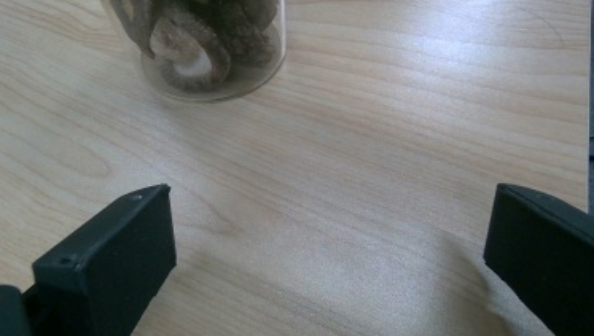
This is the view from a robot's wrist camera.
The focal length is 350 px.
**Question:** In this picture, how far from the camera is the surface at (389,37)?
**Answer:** ~0.154 m

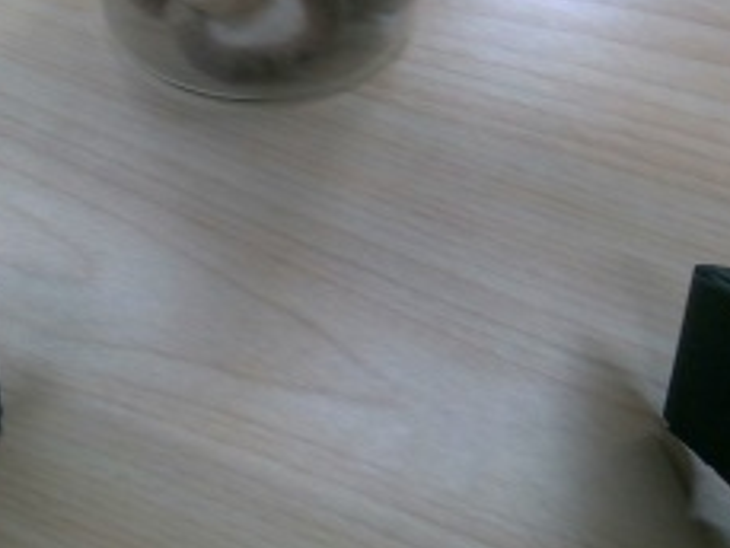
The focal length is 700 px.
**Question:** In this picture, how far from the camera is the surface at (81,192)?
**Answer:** ~0.107 m

